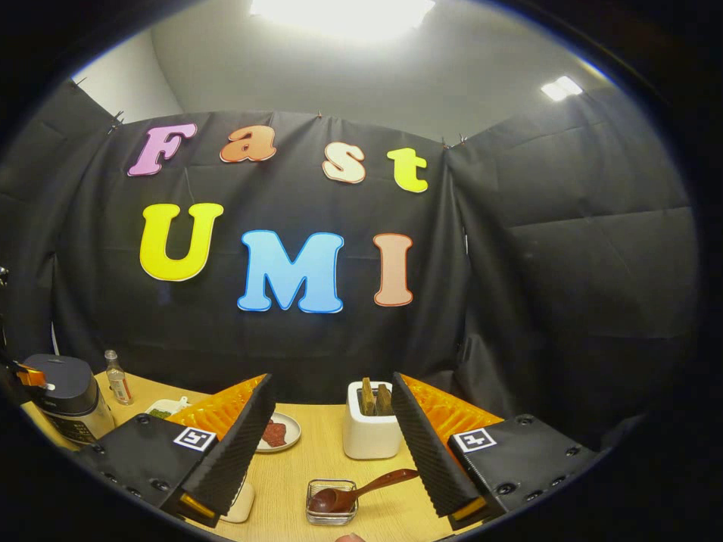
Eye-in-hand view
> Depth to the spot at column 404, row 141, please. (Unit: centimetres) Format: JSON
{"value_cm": 112.2}
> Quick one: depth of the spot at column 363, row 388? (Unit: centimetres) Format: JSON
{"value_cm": 47.6}
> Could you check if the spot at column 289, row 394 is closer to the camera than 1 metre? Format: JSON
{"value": true}
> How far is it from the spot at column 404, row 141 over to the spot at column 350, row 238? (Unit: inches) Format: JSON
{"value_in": 29.1}
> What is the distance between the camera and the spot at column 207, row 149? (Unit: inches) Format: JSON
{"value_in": 29.9}
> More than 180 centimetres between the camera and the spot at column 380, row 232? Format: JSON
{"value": false}
